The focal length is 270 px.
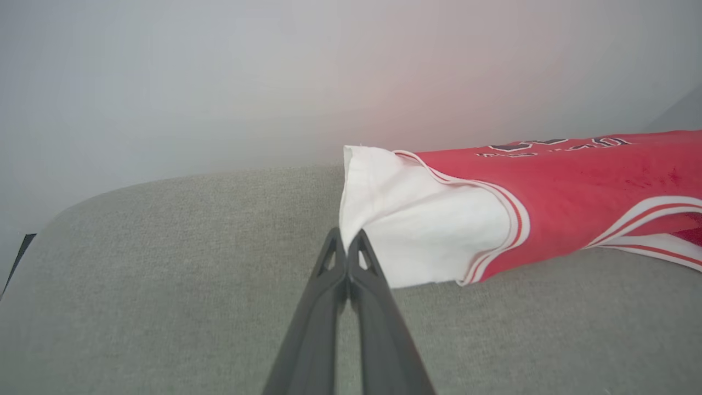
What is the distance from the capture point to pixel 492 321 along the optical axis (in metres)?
0.18

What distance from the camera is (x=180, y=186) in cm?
25.2

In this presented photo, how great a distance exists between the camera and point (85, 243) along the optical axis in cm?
22.2

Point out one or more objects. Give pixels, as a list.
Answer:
- red jersey shirt (576, 181)

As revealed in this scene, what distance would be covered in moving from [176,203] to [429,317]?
0.23 m

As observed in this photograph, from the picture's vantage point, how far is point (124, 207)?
0.24m

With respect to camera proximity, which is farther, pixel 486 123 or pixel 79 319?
pixel 486 123

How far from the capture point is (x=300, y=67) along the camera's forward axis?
0.982 feet

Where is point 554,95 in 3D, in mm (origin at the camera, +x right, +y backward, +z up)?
(288, -367, 133)

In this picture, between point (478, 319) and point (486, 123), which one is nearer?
point (478, 319)

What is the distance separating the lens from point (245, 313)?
0.611ft

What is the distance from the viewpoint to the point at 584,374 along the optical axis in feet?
0.54

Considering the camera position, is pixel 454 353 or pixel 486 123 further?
pixel 486 123

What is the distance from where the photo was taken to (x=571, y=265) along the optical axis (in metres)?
0.20

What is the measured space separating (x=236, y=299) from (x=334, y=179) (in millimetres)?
127

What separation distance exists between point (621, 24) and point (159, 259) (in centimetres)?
52.9

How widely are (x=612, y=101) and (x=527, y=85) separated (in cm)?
16.7

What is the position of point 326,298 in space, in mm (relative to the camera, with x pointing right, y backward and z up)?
(-6, -67, -27)
